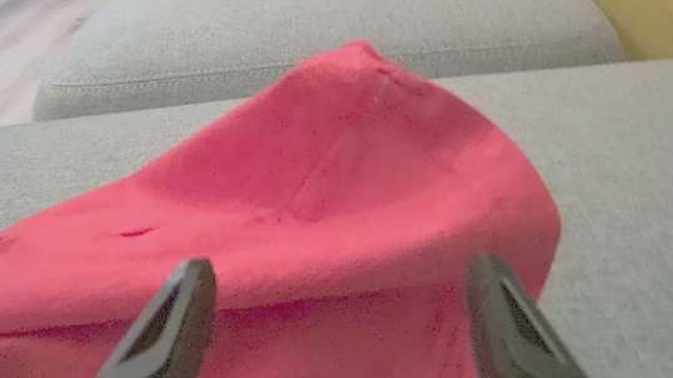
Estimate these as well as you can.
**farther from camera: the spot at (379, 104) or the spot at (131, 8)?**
The spot at (131, 8), I'd say.

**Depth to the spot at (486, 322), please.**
About 0.091 meters from the camera.

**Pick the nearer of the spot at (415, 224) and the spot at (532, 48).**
The spot at (415, 224) is the nearer one.

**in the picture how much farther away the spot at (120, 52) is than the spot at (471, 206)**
About 0.422 meters further away.

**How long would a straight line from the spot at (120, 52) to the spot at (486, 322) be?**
My estimate is 0.543 meters.

